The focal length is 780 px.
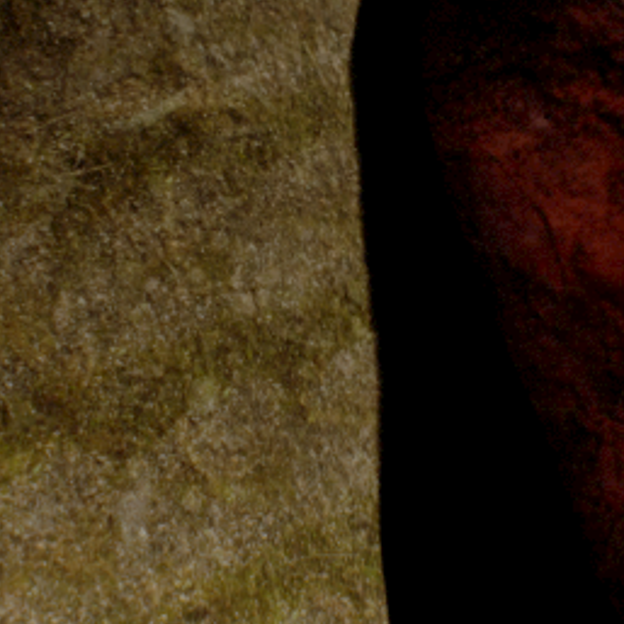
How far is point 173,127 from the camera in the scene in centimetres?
1315

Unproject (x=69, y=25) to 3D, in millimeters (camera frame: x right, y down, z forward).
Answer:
(-4103, -4823, 12488)

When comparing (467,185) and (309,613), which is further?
(467,185)

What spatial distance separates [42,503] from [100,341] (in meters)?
2.31

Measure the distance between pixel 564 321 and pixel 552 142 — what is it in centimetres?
363

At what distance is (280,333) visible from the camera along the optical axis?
45.4ft

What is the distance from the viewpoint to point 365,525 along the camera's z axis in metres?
14.1

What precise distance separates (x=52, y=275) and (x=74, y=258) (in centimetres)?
40

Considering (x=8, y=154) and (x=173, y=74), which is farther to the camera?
(x=173, y=74)

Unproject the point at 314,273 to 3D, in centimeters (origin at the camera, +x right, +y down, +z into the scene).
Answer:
(5, -79, 1431)

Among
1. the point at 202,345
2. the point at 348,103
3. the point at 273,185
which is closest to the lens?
the point at 202,345

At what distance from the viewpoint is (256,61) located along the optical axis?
1396 cm

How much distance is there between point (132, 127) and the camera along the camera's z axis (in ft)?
42.2

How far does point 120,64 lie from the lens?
1281 centimetres

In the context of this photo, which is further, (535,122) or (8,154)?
(535,122)

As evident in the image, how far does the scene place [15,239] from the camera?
39.5 feet

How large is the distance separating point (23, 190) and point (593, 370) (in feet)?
36.6

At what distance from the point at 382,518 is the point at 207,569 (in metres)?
3.21

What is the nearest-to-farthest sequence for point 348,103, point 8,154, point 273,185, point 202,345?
point 8,154 → point 202,345 → point 273,185 → point 348,103

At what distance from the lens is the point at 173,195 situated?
1312 cm

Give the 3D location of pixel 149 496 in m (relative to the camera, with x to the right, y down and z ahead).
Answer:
(-2.38, 2.56, 12.44)

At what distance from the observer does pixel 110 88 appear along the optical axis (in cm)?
1273

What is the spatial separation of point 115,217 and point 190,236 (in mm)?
1288
